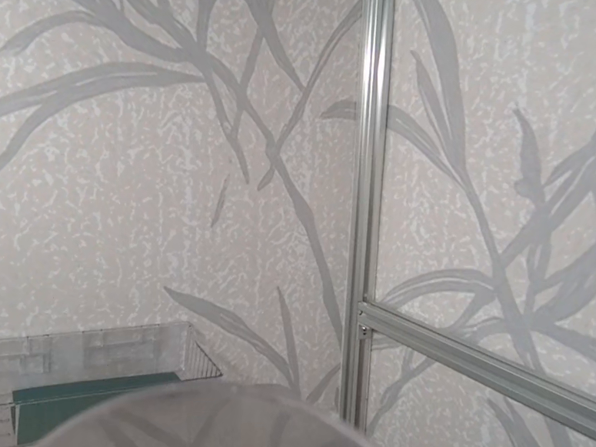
Relative to the camera, point [512, 359] sits at a depth of 710 mm.
The distance between the lens and point [454, 88] is 751 mm.
The distance from the camera to point [120, 269] is 673 mm.
The z-distance from the camera to point [87, 113] is 617 mm.
The scene depth at point [250, 41] is 732 mm.
The distance from the camera to point [141, 195] is 673 mm.
From where the picture was taken, point [94, 28] is about 606 mm away.
The real-world distance between point [94, 28] and point [87, 113] is approximately 97 mm.
